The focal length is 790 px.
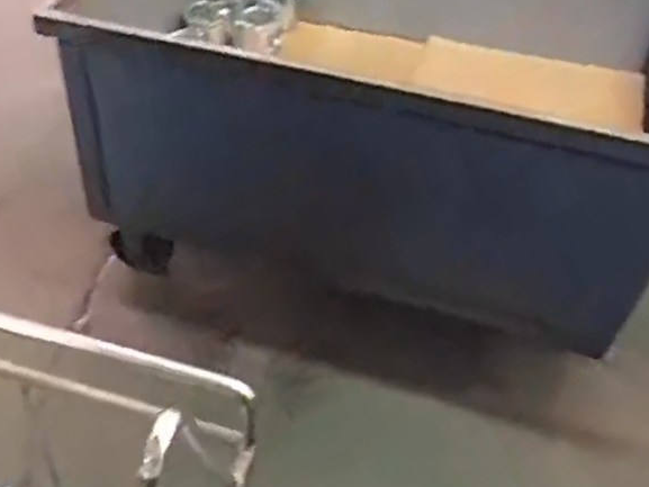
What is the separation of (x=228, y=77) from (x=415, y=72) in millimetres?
615

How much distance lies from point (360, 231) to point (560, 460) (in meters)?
0.609

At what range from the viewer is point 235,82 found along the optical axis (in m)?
1.404

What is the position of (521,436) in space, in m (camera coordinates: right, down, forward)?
(0.383, 0.381, 1.606)

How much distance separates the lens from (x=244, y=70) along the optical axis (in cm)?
137.6

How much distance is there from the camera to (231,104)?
1.439 meters

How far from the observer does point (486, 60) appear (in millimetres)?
1783

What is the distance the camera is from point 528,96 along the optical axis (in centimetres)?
177.4

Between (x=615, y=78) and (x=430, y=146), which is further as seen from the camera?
(x=615, y=78)

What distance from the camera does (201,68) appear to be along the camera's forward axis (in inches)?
54.72

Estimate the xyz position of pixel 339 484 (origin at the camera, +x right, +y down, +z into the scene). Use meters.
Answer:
(0.024, 0.449, 1.487)

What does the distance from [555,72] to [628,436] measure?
757 mm

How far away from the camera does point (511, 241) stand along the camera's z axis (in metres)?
1.524

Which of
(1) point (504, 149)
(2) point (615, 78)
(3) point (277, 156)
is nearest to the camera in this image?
(1) point (504, 149)

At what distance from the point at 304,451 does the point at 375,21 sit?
1029 mm

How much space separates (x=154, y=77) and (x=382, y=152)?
1.428 feet

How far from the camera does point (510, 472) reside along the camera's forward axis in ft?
5.127

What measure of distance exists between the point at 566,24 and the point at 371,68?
43.7 cm

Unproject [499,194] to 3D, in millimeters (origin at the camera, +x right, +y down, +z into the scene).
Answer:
(312, -90, 1469)

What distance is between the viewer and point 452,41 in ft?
5.886

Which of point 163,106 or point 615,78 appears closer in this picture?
point 163,106

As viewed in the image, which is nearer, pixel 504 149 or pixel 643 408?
pixel 504 149

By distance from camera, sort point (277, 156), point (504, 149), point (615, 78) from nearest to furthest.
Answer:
point (504, 149) → point (277, 156) → point (615, 78)
